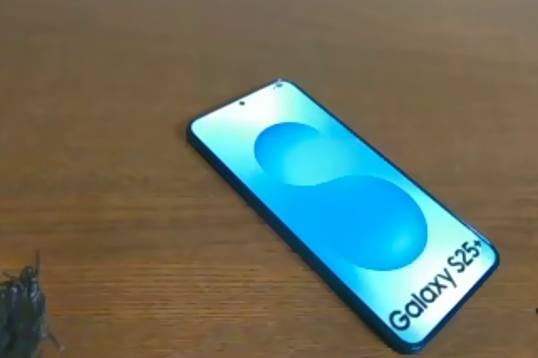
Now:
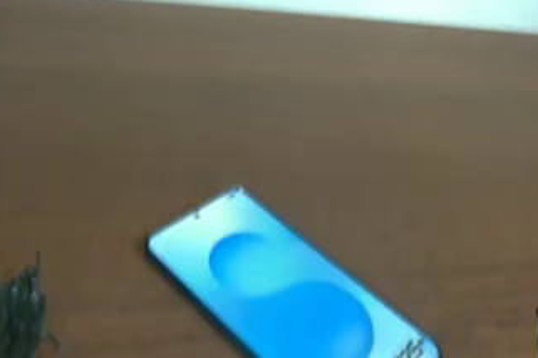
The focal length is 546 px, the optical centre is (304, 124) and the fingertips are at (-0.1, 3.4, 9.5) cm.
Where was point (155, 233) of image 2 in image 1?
[197, 118]
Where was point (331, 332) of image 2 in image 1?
[382, 227]
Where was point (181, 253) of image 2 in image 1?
[225, 139]
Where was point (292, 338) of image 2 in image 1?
[341, 231]
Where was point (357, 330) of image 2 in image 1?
[410, 227]
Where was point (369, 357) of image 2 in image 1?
[422, 254]
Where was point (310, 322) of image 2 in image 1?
[361, 216]
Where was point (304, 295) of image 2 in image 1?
[354, 189]
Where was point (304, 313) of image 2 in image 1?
[354, 207]
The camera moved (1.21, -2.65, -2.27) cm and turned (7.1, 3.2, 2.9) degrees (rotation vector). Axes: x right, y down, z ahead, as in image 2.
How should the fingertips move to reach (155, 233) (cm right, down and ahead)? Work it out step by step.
In image 1: (197, 118)
Lens distortion: small
Corrected for the turn = (197, 118) rotated by (-7.1, -3.2, -2.9) degrees = (166, 193)
Shift in y = 193 - 233 = -40 px
Pixels from centre = 193 - 124 = 69 px
Depth = (focal length * move down - pixels from centre * move ahead) / shift = (546 * (-2.65) - 69 * (-2.27)) / (-40) = (-1446.9 - (-156.63)) / (-40) = -1290.27 / (-40) = 32.3 cm
Right of the camera = (x - centre x) * depth / focal length = (155 - 304) * 32.3 / 546 = -8.8 cm
Down from the camera = (y - centre y) * depth / focal length = (233 - 124) * 32.3 / 546 = 6.4 cm
From the fingertips = (right, down, depth) - fingertips = (-8.8, 6.4, 32.3) - (-0.1, 3.4, 9.5) = (-8.7, 3.0, 22.8) cm
Would closing now pinch that exact spot? no
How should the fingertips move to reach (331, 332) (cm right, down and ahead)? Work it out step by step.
In image 1: (382, 227)
Lens distortion: small
Corrected for the turn = (382, 227) rotated by (-7.1, -3.2, -2.9) degrees = (360, 295)
Shift in y = 295 - 332 = -37 px
Pixels from centre = 295 - 124 = 171 px
Depth = (focal length * move down - pixels from centre * move ahead) / shift = (546 * (-2.65) - 171 * (-2.27)) / (-37) = (-1446.9 - (-388.17)) / (-37) = -1058.73 / (-37) = 28.6 cm
Right of the camera = (x - centre x) * depth / focal length = (331 - 304) * 28.6 / 546 = 1.4 cm
Down from the camera = (y - centre y) * depth / focal length = (332 - 124) * 28.6 / 546 = 10.9 cm
From the fingertips = (right, down, depth) - fingertips = (1.4, 10.9, 28.6) - (-0.1, 3.4, 9.5) = (1.5, 7.5, 19.1) cm
Would closing now pinch that exact spot? no
